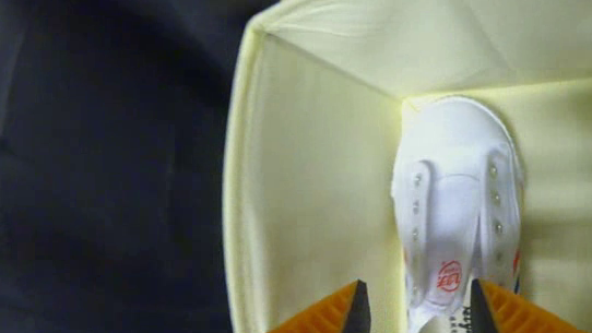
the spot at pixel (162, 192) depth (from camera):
69 cm
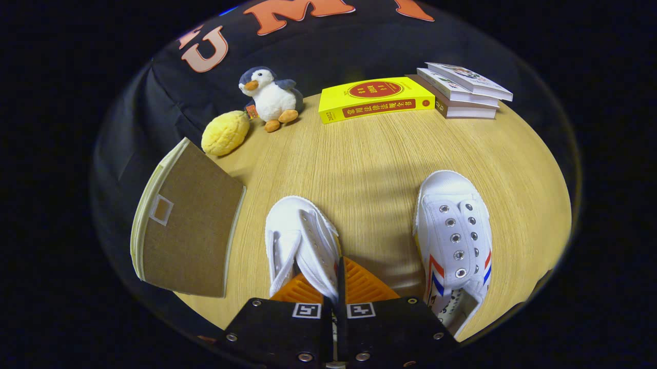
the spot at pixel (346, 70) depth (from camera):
45 cm
